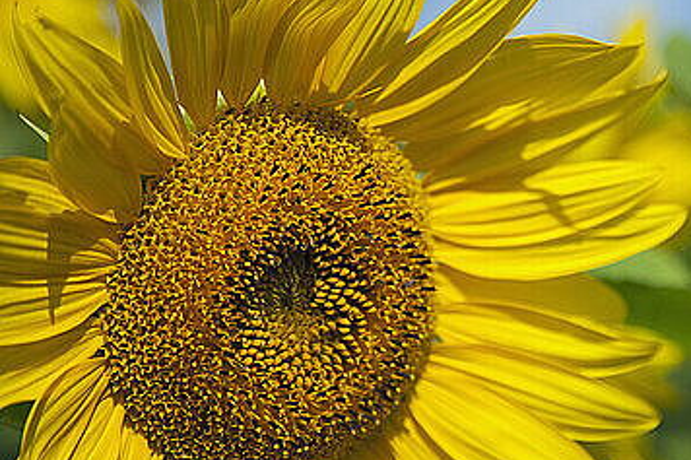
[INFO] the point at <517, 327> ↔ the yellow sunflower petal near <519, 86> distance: 7.4 cm
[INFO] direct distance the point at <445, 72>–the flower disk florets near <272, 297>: 8.4 cm
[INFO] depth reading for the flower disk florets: 56.3 cm
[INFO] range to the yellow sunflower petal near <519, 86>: 57.9 cm
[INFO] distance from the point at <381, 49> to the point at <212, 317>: 9.1 cm
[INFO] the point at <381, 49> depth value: 55.7 cm
